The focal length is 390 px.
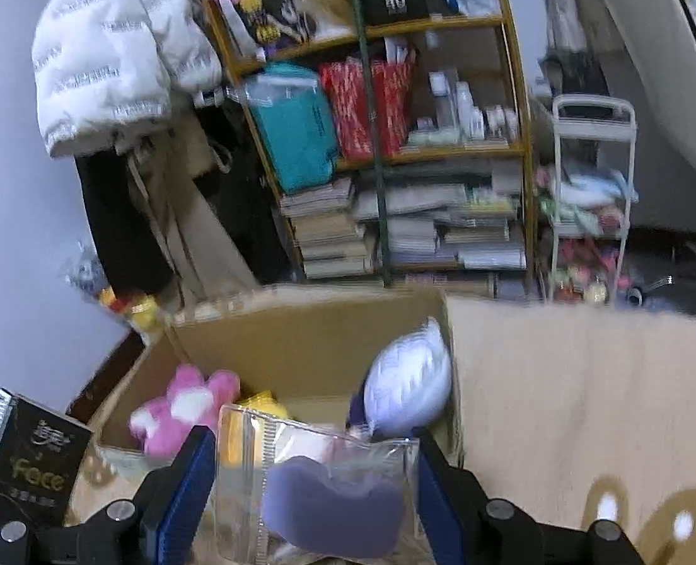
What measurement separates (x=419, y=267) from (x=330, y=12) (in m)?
0.733

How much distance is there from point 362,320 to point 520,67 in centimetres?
76.0

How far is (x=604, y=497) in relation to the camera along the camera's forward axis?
0.698 ft

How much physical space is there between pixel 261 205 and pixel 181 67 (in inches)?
19.38

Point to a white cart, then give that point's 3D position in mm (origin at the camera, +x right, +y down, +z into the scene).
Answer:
(590, 200), at (535, -196, 727)

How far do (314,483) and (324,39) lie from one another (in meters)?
0.958

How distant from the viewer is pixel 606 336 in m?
0.345

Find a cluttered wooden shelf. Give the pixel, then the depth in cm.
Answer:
(394,125), 89.1 cm

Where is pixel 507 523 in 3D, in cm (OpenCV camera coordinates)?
(3.5, 4.8, 6.4)

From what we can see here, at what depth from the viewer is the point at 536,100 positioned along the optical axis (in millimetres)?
771

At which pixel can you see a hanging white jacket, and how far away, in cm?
(104, 36), 55.8 cm

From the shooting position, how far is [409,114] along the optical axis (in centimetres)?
92.6

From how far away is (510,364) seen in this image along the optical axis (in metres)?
0.345

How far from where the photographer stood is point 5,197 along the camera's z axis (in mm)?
772

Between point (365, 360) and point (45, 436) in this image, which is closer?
point (45, 436)

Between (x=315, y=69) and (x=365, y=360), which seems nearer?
(x=365, y=360)

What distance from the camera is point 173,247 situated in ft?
3.389

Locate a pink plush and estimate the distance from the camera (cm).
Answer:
[186, 405], 27.3 cm

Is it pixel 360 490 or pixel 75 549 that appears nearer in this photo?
pixel 75 549

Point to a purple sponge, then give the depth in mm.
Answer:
(331, 512), 95 mm

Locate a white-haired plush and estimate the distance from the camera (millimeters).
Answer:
(410, 386), 204 millimeters

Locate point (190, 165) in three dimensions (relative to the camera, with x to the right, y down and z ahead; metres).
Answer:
(-0.420, -0.330, 0.970)

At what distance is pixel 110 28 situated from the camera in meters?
0.561
